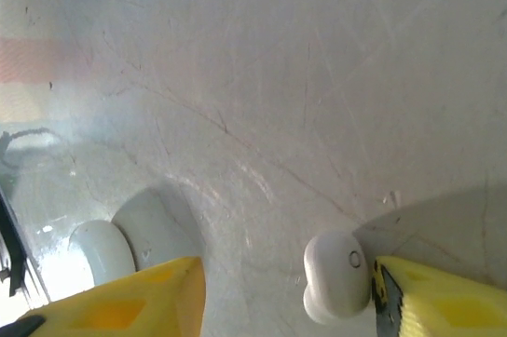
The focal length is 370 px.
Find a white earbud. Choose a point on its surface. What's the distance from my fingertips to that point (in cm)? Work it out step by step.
Where the fingertips would meet: at (287, 276), depth ≈ 9.3 cm
White earbud: at (335, 288), depth ≈ 9.0 cm
Ahead = object depth - fingertip depth = 9.0 - 9.3 = -0.3 cm
Right of the fingertips ≈ 1.2 cm
Down from the fingertips ≈ 0.2 cm
Straight-line distance = sqrt(ahead^2 + right^2 + down^2) = sqrt((-0.3)^2 + 1.2^2 + 0.2^2) = 1.3 cm
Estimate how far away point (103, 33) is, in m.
0.179
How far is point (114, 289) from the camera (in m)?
0.073
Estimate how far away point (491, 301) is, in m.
0.067
